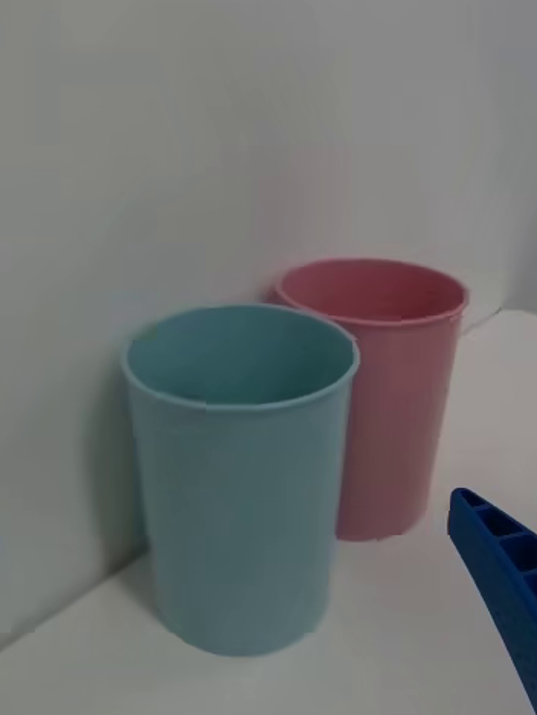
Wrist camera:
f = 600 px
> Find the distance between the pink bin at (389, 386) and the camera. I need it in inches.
It's roughly 19.2 inches from the lens.
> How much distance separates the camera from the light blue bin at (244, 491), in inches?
It's about 15.1 inches away.
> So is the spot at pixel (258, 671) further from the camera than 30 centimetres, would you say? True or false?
true
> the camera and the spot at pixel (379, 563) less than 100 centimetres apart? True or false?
true
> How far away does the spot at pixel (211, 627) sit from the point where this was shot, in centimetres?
The camera is 45.0 centimetres from the spot at pixel (211, 627).
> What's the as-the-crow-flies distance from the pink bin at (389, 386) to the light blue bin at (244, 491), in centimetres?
About 16.6 centimetres.
